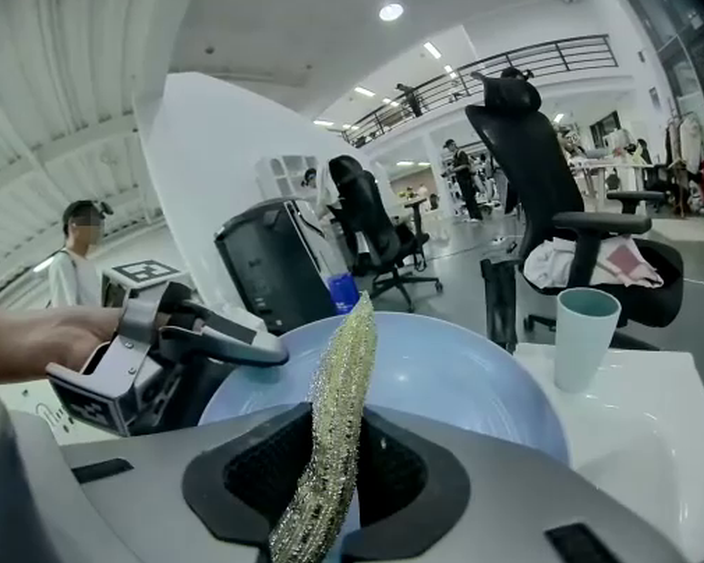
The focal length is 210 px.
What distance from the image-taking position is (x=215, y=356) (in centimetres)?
14.6

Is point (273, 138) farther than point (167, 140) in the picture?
Yes

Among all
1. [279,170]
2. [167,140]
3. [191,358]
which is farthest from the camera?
[279,170]

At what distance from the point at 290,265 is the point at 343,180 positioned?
0.639m

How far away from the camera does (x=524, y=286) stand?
129.5cm

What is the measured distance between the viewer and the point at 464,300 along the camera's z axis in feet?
4.596

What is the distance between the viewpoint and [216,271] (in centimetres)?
139.7

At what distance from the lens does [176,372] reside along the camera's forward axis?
0.441 ft

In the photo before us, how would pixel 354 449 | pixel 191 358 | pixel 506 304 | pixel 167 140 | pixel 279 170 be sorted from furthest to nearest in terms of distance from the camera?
pixel 279 170 → pixel 167 140 → pixel 506 304 → pixel 191 358 → pixel 354 449

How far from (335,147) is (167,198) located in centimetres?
315.4

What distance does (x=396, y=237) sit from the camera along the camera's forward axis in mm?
1378

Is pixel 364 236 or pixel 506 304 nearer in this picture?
pixel 506 304

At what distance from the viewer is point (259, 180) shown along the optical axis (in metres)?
2.467

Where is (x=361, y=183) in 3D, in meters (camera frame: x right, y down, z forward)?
(0.065, -0.597, 1.234)

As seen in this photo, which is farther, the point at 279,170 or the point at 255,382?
the point at 279,170

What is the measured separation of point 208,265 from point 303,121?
9.922 ft

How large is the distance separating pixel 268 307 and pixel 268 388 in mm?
1359

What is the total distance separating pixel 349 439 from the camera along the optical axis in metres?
0.076

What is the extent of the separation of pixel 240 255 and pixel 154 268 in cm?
131.8

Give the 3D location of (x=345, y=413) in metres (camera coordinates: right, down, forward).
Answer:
(-0.002, 0.054, 0.077)

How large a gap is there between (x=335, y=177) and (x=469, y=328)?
3.990 feet

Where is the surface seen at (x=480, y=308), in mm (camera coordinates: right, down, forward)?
(828, 161, 1254)

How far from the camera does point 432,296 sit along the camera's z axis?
5.231 ft
